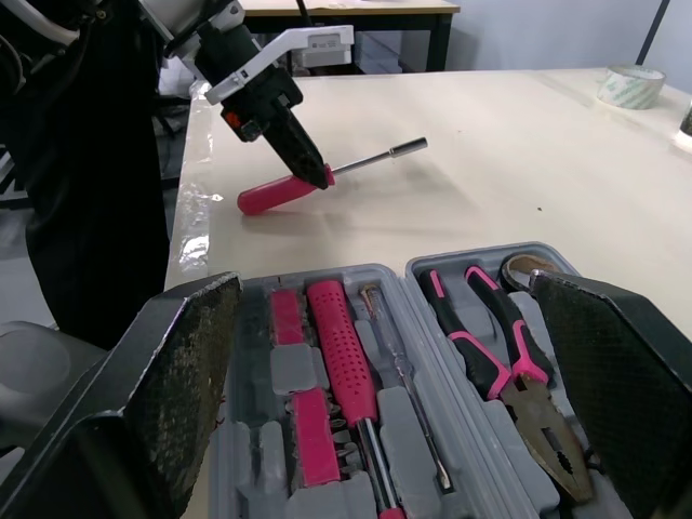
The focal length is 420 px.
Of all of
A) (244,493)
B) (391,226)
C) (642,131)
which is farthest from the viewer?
(642,131)

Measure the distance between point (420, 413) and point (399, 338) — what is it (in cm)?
4.7

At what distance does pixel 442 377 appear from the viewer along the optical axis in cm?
22.4

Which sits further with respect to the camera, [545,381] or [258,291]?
[258,291]

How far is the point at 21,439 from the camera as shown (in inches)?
11.90

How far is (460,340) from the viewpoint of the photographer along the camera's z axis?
0.808 ft

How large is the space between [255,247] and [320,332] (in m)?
0.11

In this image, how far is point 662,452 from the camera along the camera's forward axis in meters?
0.06

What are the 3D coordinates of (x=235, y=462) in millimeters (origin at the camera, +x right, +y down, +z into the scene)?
(-50, 91, 189)

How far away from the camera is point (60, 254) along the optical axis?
0.81 metres

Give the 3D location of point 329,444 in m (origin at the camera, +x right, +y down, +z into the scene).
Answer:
(-0.008, 0.086, 0.196)

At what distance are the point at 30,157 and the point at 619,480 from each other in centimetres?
92.2

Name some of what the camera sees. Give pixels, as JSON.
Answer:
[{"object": "screwdriver", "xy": [368, 161]}]

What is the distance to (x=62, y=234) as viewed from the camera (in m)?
0.80

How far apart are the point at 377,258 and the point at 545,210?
0.18 metres

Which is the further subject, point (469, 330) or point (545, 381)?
point (469, 330)

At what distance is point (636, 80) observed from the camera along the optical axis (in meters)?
0.62

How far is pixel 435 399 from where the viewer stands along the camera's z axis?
0.708ft
